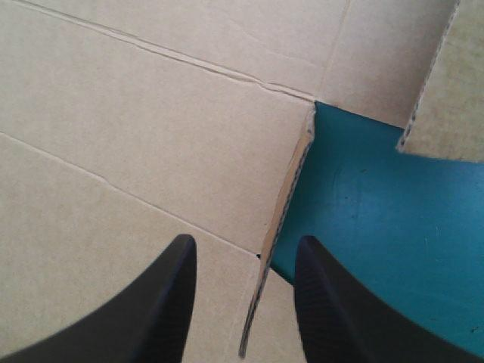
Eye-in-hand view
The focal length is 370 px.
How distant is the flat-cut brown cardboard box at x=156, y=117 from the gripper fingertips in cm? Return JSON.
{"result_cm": 15.0}
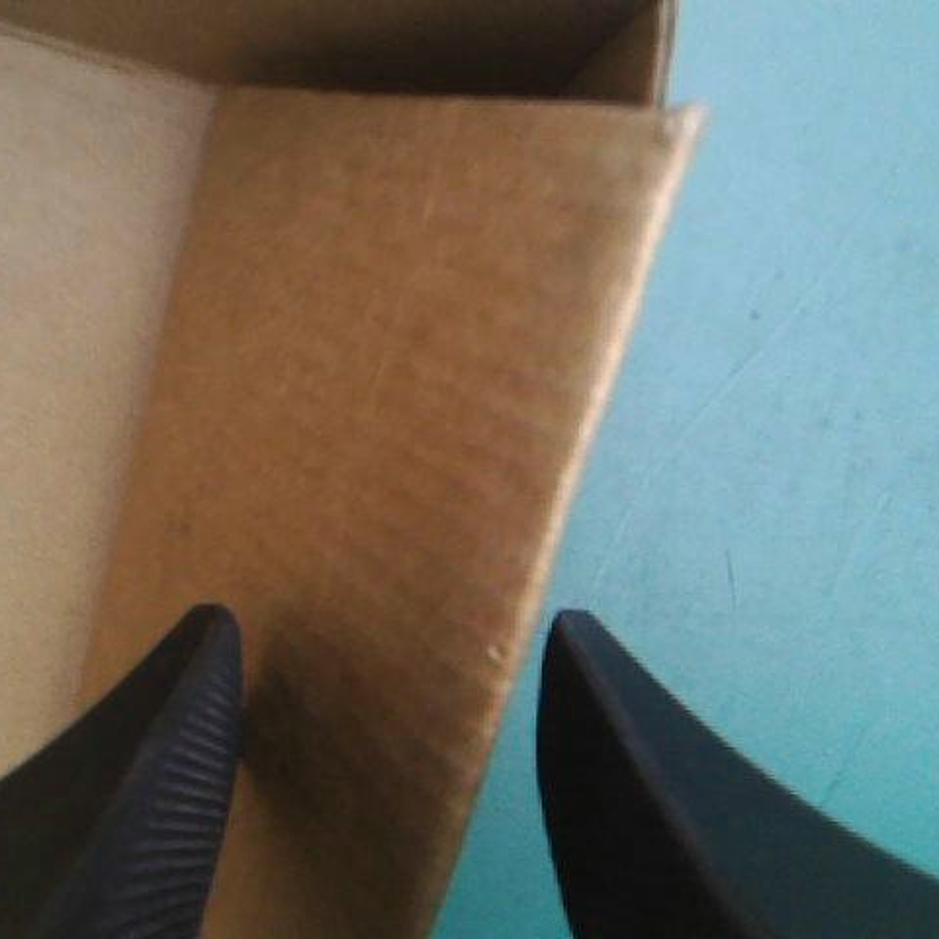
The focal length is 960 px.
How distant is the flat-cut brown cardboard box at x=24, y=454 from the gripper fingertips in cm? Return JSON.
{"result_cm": 10.3}
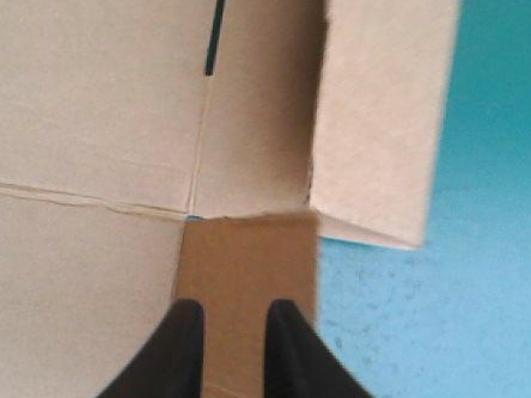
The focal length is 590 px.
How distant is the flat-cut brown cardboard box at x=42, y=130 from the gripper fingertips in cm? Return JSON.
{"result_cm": 16.5}
